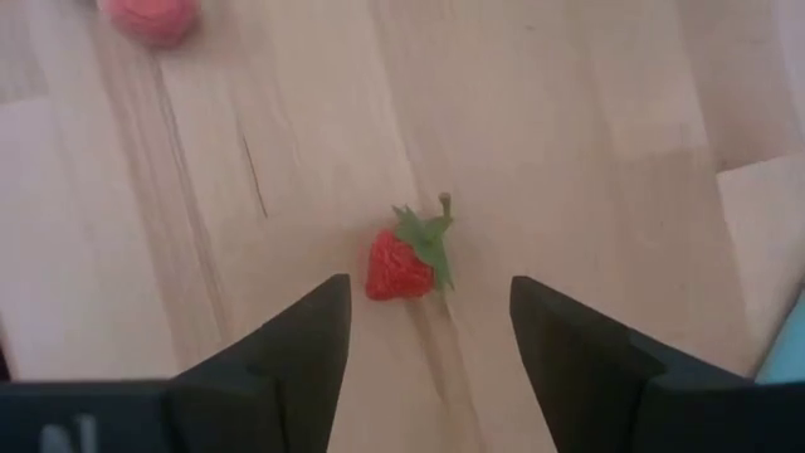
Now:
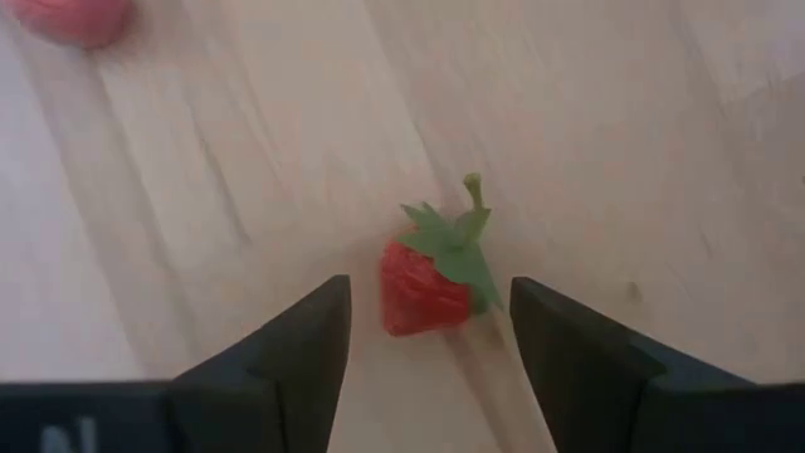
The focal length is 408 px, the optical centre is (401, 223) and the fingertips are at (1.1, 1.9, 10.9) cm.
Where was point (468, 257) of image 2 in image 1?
[434, 248]
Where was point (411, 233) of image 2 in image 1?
[398, 227]
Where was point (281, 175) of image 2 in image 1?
[299, 168]
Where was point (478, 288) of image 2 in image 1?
[438, 271]
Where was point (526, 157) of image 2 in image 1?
[481, 179]
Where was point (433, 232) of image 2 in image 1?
[412, 228]
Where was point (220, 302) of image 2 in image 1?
[240, 262]
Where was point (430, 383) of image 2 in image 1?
[393, 335]
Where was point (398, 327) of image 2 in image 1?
[377, 294]
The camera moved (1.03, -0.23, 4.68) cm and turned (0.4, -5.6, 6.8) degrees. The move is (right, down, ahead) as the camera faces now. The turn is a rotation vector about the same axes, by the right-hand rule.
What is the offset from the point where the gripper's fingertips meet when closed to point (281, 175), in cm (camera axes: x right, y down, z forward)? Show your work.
Same point in image 1: (299, 168)
Lens distortion: small
Corrected for the turn = (299, 168) rotated by (-0.4, 5.6, -6.8) degrees = (335, 182)
Shift in x = 335 - 281 = 54 px
Pixels from centre = 335 - 401 = -66 px
Depth = (focal length * move right - pixels from centre * move ahead) / shift = (408 * 1.03 - (-66) * 4.68) / 54 = (420.24 - (-308.88)) / 54 = 729.12 / 54 = 13.5 cm
Right of the camera = (x - centre x) * depth / focal length = (281 - 401) * 13.5 / 408 = -4.0 cm
Down from the camera = (y - centre y) * depth / focal length = (175 - 223) * 13.5 / 408 = -1.6 cm
From the fingertips = (right, down, depth) - fingertips = (-4.0, -1.6, 13.5) - (1.1, 1.9, 10.9) = (-5.1, -3.5, 2.6) cm
Would closing now pinch that exact spot? no
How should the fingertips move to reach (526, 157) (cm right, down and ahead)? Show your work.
Same point in image 1: (481, 179)
Lens distortion: small
Corrected for the turn = (481, 179) rotated by (-0.4, 5.6, -6.8) degrees = (517, 169)
Shift in y = 169 - 157 = 12 px
Pixels from centre = 169 - 223 = -54 px
Depth = (focal length * move down - pixels from centre * move ahead) / shift = (408 * (-0.23) - (-54) * 4.68) / 12 = (-93.84 - (-252.72)) / 12 = 158.88 / 12 = 13.2 cm
Right of the camera = (x - centre x) * depth / focal length = (526 - 401) * 13.2 / 408 = 4.0 cm
Down from the camera = (y - centre y) * depth / focal length = (157 - 223) * 13.2 / 408 = -2.1 cm
From the fingertips = (right, down, depth) - fingertips = (4.0, -2.1, 13.2) - (1.1, 1.9, 10.9) = (2.9, -4.0, 2.3) cm
Would closing now pinch that exact spot? no
